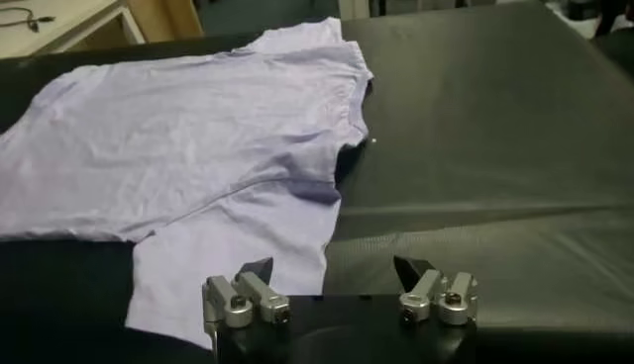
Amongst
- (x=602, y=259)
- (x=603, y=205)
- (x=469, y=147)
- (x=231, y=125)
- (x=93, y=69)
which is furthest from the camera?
(x=93, y=69)

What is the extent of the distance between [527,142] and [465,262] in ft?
0.54

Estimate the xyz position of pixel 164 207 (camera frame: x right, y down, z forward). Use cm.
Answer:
(-15.3, 1.9, 32.3)

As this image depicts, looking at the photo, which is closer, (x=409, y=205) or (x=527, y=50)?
(x=409, y=205)

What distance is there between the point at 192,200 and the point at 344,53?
31.8cm

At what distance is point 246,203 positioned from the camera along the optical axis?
316 millimetres

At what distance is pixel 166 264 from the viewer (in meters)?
0.28

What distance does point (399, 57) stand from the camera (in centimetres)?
48.9

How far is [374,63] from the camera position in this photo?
48.6 centimetres

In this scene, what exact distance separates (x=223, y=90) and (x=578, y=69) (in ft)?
1.55

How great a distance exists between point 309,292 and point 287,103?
270 mm

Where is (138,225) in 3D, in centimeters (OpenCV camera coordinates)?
(-17.5, 3.6, 31.4)

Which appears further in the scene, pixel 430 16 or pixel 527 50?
pixel 430 16

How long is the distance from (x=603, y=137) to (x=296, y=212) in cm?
31.5

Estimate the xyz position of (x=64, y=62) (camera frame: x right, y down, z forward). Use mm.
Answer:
(-504, -248, 641)

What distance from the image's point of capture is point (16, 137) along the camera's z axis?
45.7 cm

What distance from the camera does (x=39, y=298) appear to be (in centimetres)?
28.1

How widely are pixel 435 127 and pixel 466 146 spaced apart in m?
0.04

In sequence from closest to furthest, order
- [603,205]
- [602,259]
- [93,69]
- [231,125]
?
[602,259]
[603,205]
[231,125]
[93,69]

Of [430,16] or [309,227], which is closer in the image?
[309,227]

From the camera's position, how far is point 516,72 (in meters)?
0.42

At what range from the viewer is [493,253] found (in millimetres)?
254

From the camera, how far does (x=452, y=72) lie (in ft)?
1.45
